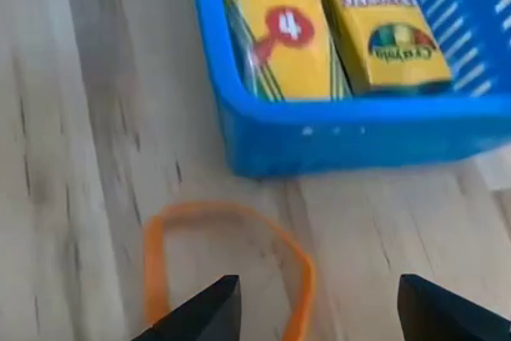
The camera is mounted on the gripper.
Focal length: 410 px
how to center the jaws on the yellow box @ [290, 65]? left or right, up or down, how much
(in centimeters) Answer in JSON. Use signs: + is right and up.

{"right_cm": -1.0, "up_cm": 5.6}

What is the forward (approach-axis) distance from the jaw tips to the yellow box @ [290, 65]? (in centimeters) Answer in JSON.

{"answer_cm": 2.6}

